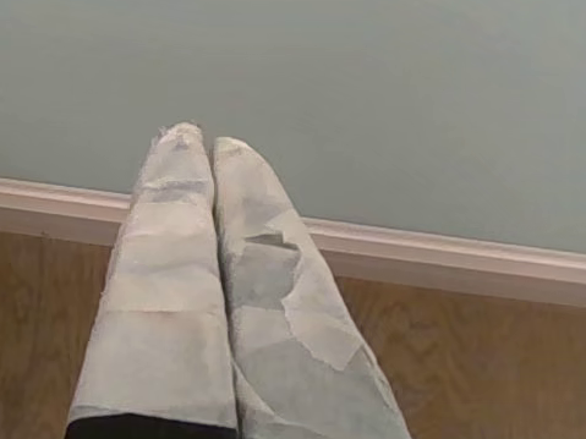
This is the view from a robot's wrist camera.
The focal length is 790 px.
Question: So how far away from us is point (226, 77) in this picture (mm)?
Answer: approximately 553 mm

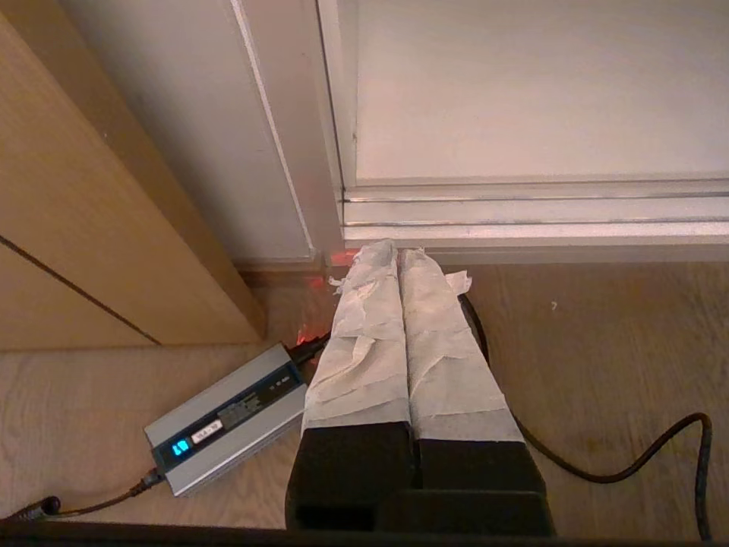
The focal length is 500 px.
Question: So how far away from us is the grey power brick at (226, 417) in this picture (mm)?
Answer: approximately 627 mm

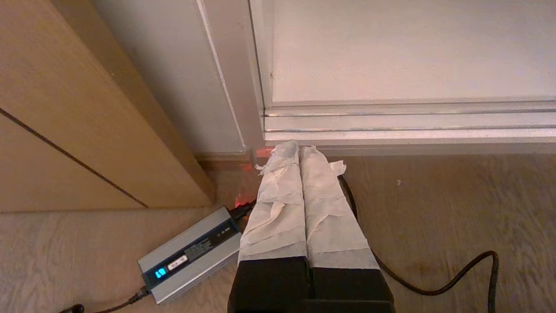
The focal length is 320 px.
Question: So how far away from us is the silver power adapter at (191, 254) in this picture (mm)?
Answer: approximately 623 mm

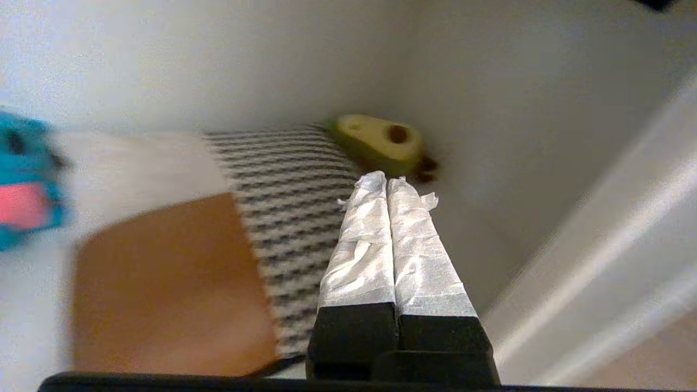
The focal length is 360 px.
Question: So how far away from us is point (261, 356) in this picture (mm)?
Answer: approximately 372 mm

